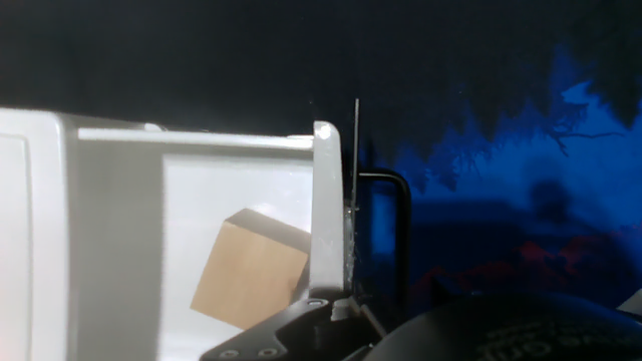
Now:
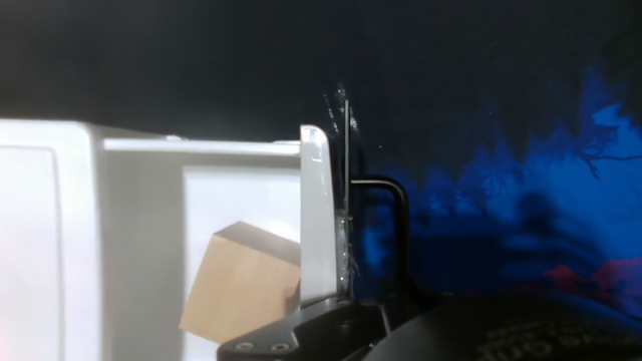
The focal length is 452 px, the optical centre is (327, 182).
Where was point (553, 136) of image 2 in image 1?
[522, 115]
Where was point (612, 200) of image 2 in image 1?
[581, 177]
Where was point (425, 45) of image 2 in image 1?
[395, 25]
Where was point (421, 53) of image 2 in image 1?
[391, 33]
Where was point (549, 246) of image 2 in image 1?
[517, 223]
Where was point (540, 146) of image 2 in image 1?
[509, 125]
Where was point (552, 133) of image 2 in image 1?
[521, 112]
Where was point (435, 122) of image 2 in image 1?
[406, 102]
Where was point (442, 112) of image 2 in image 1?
[413, 92]
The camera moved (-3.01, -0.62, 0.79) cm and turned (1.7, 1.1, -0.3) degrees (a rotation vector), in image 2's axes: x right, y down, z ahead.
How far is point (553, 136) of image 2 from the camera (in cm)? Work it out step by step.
Match in image 1: (522, 115)
Lens distortion: small
Without the rotation = (522, 115) rotated by (-1.7, -1.1, 0.3) degrees = (511, 130)
Disparity in x = 511 − 553 = -42 px
Pixels from centre = 511 − 327 = 184 px
Depth = (focal length × move right − pixels from centre × move ahead) / disparity = (452 × (-3.01) − 184 × 0.79) / (-42) = (-1360.52 − 145.36) / (-42) = -1505.88 / (-42) = 35.9 cm
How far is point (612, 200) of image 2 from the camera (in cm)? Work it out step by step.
Match in image 1: (581, 177)
Lens distortion: small
Without the rotation = (581, 177) rotated by (-1.7, -1.1, 0.3) degrees = (570, 192)
Disparity in x = 570 − 612 = -42 px
Pixels from centre = 570 − 327 = 243 px
Depth = (focal length × move right − pixels from centre × move ahead) / disparity = (452 × (-3.01) − 243 × 0.79) / (-42) = (-1360.52 − 191.97) / (-42) = -1552.49 / (-42) = 37.0 cm
